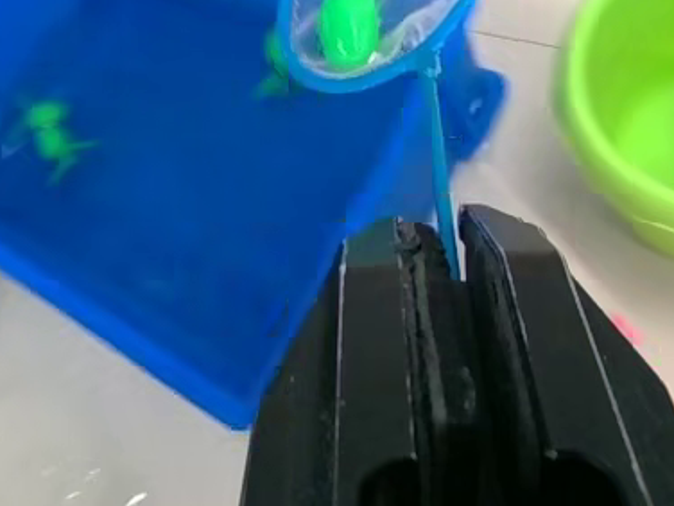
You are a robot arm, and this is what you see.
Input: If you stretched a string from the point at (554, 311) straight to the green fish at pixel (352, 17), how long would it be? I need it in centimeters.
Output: 13.1 cm
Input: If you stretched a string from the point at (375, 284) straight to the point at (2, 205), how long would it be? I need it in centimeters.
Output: 41.6 cm
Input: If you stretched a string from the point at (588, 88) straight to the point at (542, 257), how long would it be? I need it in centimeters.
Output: 18.2 cm
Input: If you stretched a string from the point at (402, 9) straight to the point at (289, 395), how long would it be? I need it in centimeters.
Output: 13.5 cm
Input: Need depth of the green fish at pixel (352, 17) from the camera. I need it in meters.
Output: 0.178 m
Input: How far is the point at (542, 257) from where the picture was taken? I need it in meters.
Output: 0.073 m
